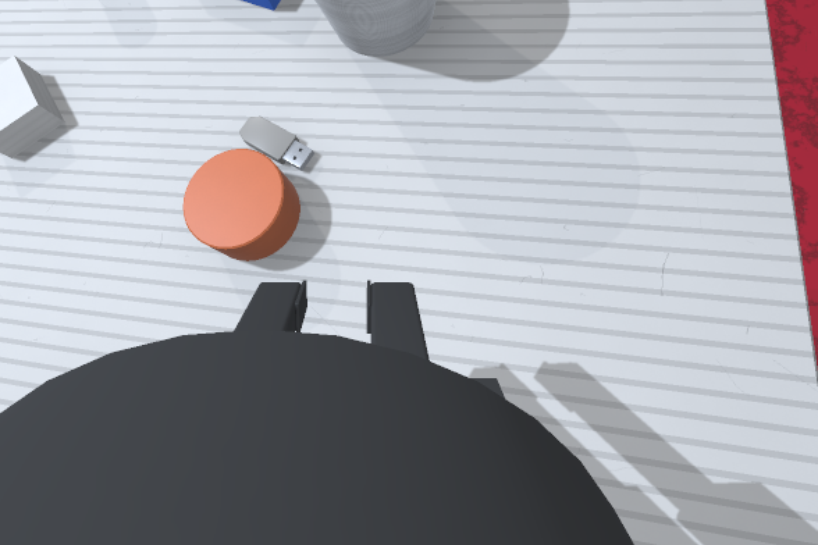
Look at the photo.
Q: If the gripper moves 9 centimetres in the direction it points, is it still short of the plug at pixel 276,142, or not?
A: Yes
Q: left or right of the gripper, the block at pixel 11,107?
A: Left for the block at pixel 11,107.
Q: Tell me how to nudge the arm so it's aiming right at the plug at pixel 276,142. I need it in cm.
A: Move the gripper 4.0 centimetres left and 3.2 centimetres up.
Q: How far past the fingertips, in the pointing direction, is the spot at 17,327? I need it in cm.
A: 9.5 centimetres forward.
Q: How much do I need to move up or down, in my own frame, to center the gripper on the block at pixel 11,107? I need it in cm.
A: Roughly 4.8 centimetres up.
